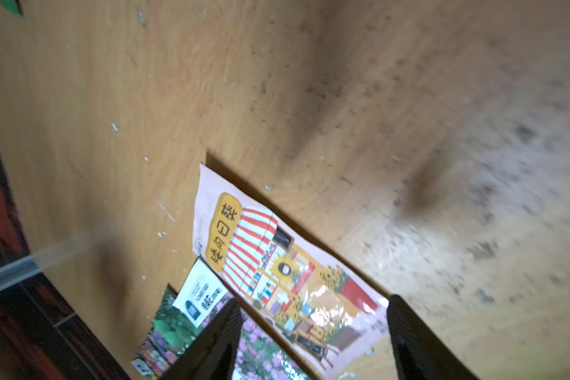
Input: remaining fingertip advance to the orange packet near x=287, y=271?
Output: Approx. 6.2 cm.
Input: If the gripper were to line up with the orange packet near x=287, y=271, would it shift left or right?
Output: It's left for the orange packet near x=287, y=271.
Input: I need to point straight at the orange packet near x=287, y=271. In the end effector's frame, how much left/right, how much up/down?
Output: You'd move 1.8 cm to the left and 4.5 cm down.
